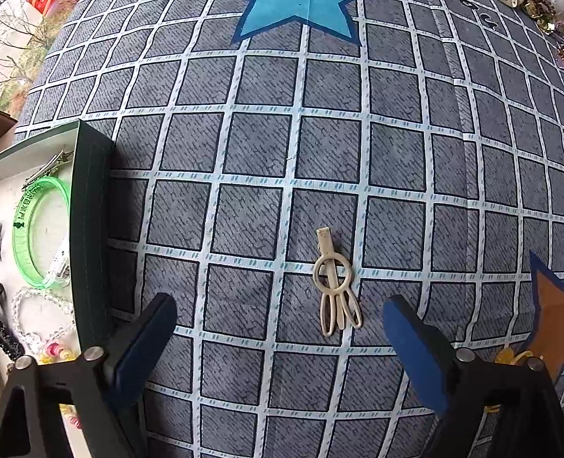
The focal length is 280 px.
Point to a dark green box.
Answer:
(88,236)

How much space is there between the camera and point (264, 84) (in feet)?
0.496

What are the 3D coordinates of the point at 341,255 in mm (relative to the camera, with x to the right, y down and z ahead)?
(29, 13, 134)

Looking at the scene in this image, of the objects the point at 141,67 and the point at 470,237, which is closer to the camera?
the point at 470,237

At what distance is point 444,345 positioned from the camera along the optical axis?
2.77 inches

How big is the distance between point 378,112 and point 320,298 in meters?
0.110

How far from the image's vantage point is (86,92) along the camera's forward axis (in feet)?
0.526

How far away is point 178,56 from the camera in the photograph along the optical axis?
0.512ft

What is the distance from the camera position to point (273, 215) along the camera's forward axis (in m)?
0.143

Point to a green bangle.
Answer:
(37, 236)

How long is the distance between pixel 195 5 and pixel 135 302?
225 mm

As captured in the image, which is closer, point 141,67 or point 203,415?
point 203,415

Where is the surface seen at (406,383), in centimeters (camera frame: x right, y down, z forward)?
(7.2, 8.9, 13.1)

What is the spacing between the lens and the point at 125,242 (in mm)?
147

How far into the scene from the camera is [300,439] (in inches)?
5.15

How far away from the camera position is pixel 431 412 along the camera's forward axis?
0.127 m

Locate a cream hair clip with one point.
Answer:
(335, 283)

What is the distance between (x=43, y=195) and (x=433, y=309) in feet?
0.882

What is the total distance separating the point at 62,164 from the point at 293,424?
0.744ft
